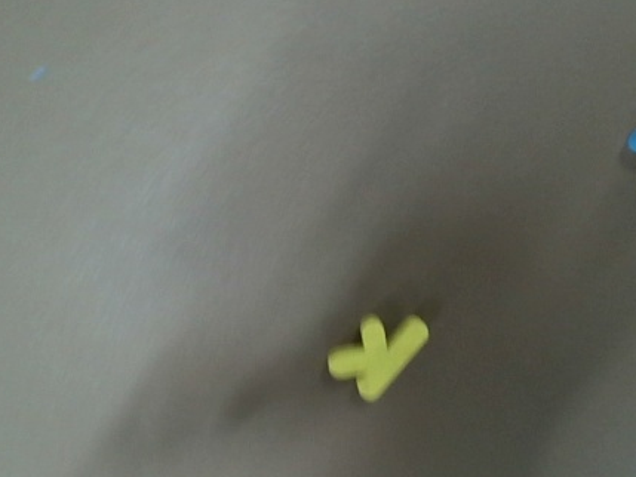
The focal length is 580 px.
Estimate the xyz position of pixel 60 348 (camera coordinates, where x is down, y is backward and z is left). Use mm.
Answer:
(39, -204, 91)

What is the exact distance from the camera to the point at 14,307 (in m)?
0.20

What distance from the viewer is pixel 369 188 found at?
8.01 inches

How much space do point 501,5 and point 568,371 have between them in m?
0.14

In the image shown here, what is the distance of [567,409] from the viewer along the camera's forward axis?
0.702 feet

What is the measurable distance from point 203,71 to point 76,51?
42 mm

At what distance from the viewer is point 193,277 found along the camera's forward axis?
0.20 m

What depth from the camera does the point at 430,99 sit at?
202 mm

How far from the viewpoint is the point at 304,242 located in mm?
204

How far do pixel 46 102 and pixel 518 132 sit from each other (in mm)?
161

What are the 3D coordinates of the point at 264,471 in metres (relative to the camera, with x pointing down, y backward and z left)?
(0.088, -0.211, 0.020)

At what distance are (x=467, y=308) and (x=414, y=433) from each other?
5.2cm

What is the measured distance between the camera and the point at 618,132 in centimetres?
20.6

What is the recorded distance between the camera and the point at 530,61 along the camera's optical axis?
202mm

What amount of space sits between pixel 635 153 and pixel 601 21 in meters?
0.05

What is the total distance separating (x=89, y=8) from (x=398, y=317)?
0.15m

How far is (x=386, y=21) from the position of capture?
199 mm

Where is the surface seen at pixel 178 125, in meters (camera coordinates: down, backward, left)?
(-0.038, -0.199, 0.047)
